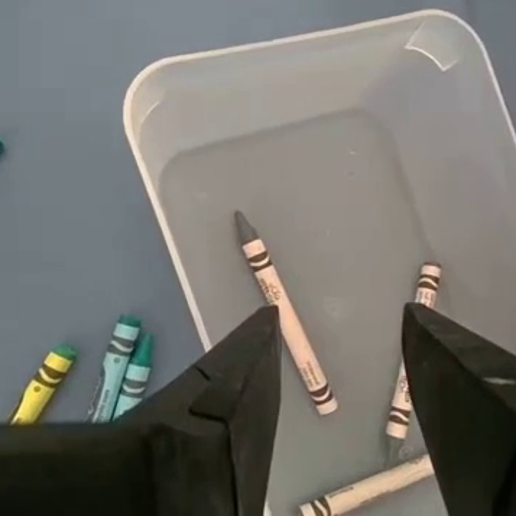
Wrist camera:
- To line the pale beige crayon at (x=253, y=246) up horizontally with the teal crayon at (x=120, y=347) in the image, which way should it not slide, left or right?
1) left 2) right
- 2)
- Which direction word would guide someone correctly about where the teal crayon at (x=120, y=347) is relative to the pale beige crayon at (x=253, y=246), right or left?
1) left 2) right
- 1)
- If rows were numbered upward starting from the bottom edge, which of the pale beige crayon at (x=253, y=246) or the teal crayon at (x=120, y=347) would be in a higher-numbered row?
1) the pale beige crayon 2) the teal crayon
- 1)
